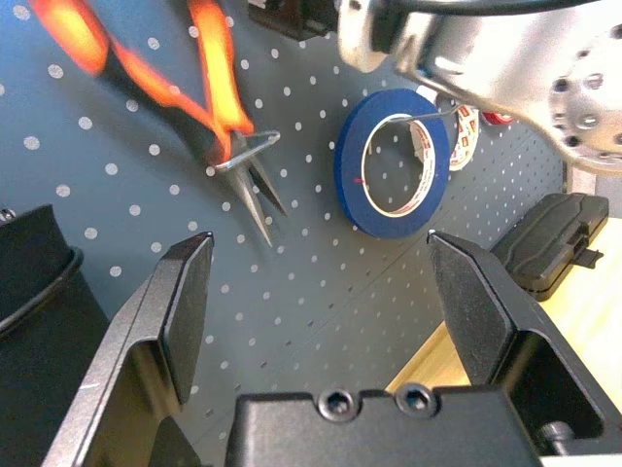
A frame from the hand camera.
Q1. What's the straight distance from the point at (x=336, y=427) over to the point at (x=100, y=407) in inches?
A1. about 1.6 inches

Q2. Camera-to-point at (x=453, y=392) range in inches?
A2. about 2.4 inches

Q3. How far is it from the point at (x=78, y=428) over to the point at (x=538, y=313) in inches?
A3. about 3.7 inches

Q4. How far is the point at (x=420, y=392) from me, looking through this camera in inches?
A4. about 2.4 inches

